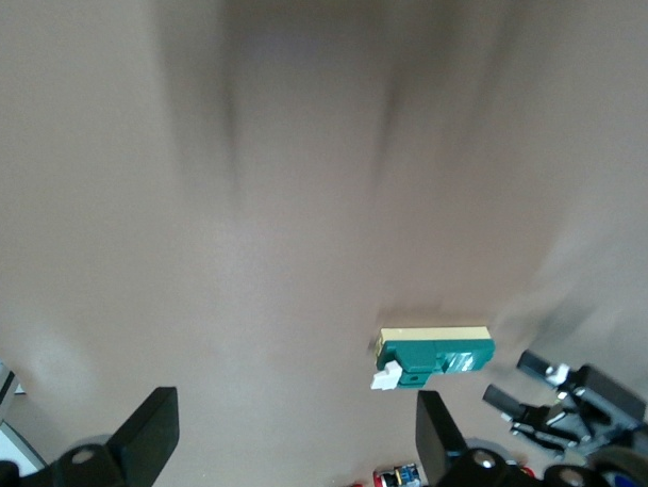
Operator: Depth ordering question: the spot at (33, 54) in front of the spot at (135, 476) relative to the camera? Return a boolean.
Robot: false
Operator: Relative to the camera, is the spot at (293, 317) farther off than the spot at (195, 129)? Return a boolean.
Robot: true
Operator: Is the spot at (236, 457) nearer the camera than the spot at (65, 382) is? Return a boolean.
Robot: false
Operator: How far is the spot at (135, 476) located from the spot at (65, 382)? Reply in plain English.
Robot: The vector from the spot at (135, 476) to the spot at (65, 382) has a length of 37.7 centimetres.
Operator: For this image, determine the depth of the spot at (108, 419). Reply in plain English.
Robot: The distance from the camera to the spot at (108, 419) is 47.8 centimetres.
